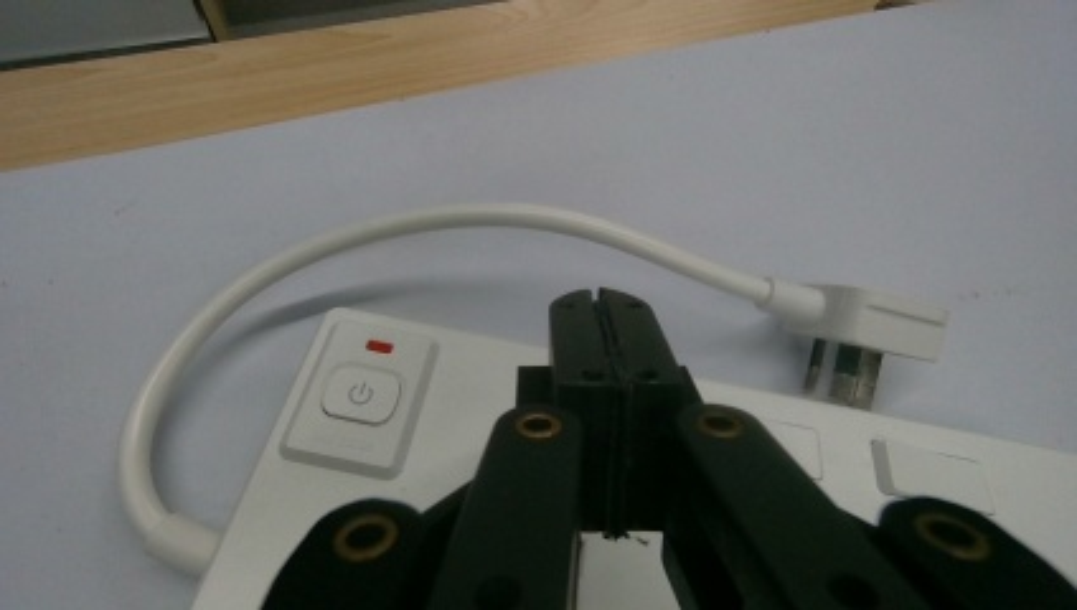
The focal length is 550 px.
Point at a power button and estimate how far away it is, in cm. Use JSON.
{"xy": [361, 392], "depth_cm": 13.6}
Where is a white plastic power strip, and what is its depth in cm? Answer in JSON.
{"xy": [405, 387], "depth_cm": 13.9}
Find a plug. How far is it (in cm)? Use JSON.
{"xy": [872, 324], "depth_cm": 15.5}
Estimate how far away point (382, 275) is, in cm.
19.0
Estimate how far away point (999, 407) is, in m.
0.184
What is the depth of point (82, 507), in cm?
14.1
